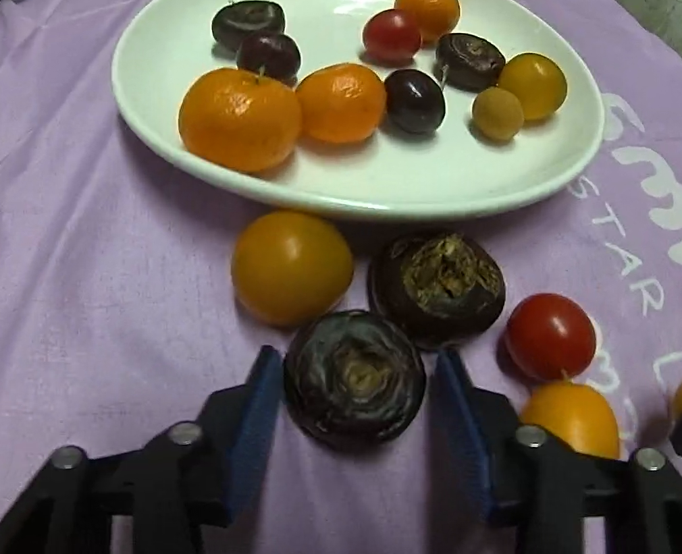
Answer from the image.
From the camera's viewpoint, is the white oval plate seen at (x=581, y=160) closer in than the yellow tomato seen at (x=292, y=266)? no
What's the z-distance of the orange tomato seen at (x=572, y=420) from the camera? 9.7 cm
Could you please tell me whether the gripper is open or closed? The gripper is open, with its two fingers on either side of a dark round item.
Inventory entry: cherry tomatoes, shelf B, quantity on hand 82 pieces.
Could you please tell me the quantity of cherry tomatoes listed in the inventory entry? The entry lists 82 pieces of cherry tomatoes.
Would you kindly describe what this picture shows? A two-fingered black gripper reaches around a dark, round, wrinkled item on a purple cloth, with small red, orange, yellow and dark fruits nearby and on a white plate.
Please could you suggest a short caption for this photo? Gripper reaching for small produce
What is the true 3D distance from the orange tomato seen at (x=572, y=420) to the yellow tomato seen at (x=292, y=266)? 9.0 cm
